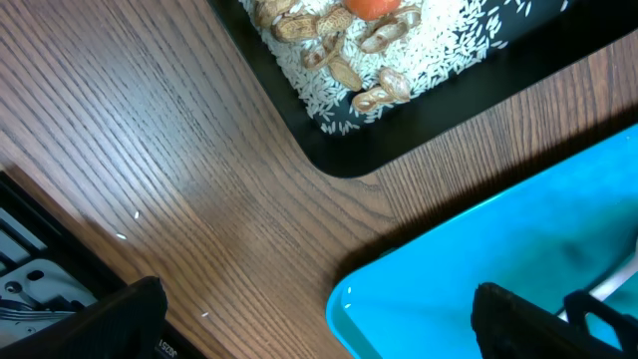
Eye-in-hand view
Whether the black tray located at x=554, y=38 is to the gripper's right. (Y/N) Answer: Y.
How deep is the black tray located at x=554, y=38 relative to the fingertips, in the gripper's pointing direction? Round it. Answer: 12 cm.
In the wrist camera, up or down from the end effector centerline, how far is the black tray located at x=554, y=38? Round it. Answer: Up: 7 cm.
